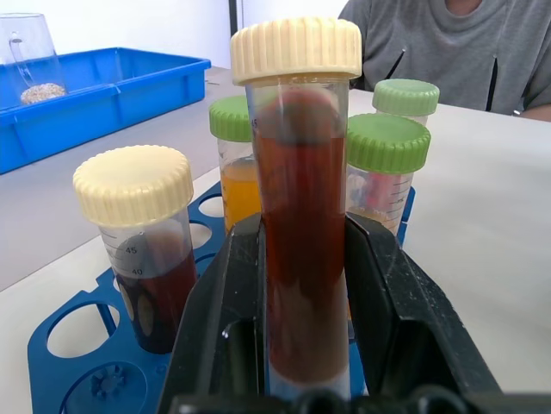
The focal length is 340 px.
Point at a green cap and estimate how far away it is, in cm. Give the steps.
Pixel: (399, 97)
Edge pixels: (374, 93), (437, 101)
Size in pixels = sqrt((437 - 374)**2 + (101 - 93)**2) = 64 px
True size ~ 3.3 cm
Distance = focal length * true size / size in pixels = 340 * 3.3 / 64 = 17.5 cm
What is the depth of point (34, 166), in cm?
36.3
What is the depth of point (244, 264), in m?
0.072
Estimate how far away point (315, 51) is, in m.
0.069
